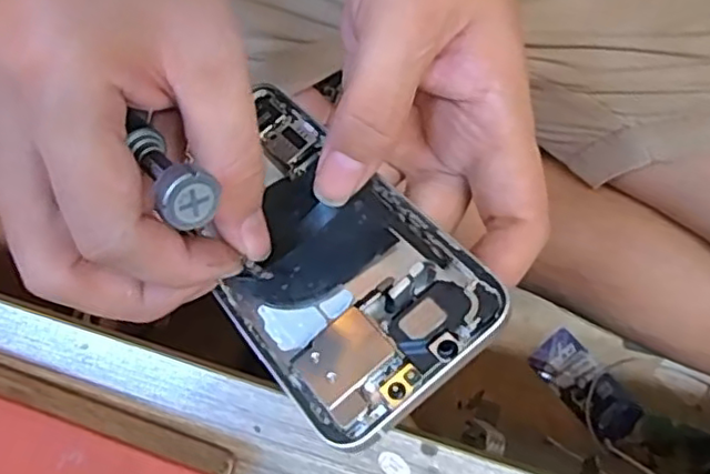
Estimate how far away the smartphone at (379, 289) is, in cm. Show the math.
Edges: (254, 95), (508, 315)
True size across the view ≈ 11.7 cm
Size in the image = sqrt((508 - 254)^2 + (315 - 95)^2) = 336 px
Focal length ≈ 680 px
Distance from the camera = focal length * true size / size in the image = 680 * 11.7 / 336 = 23.7 cm
